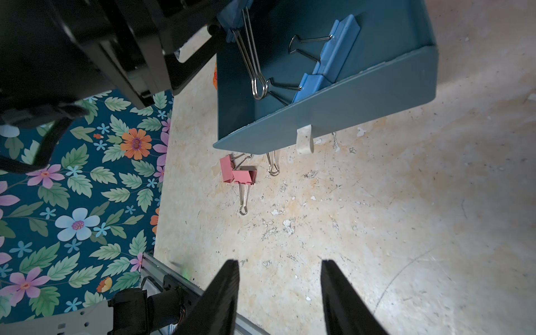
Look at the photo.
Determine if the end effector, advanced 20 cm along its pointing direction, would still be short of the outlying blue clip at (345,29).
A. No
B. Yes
A.
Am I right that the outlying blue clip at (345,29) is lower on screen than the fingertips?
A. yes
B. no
B.
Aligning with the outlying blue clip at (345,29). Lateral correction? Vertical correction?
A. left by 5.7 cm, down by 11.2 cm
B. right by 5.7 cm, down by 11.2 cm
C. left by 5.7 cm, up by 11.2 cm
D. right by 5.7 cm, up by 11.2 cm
D.
